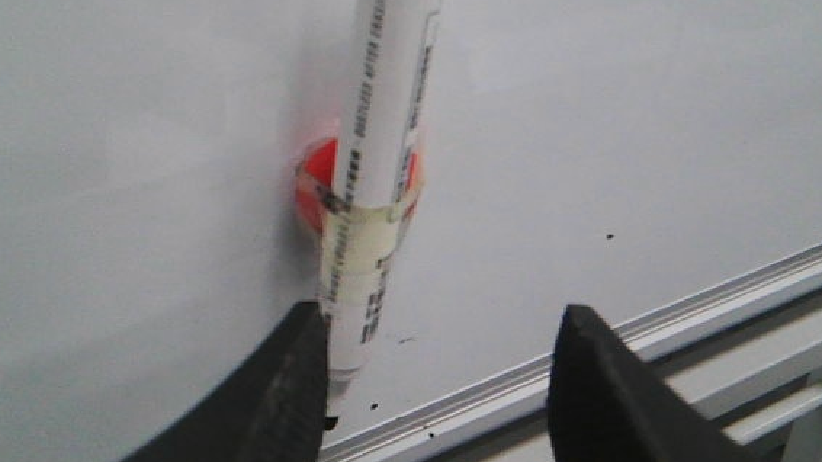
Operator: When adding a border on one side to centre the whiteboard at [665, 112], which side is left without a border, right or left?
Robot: Left.
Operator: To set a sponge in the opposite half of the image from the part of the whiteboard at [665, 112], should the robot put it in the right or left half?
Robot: Left.
